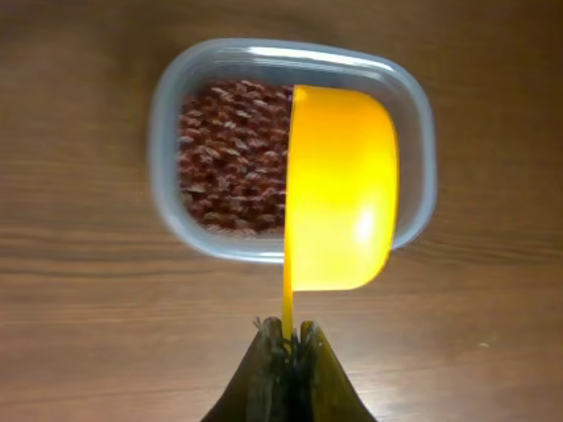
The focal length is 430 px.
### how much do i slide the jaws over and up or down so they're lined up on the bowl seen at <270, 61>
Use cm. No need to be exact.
1 cm left, then 3 cm up.

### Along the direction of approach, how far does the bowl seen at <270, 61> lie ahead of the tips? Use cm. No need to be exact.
17 cm.

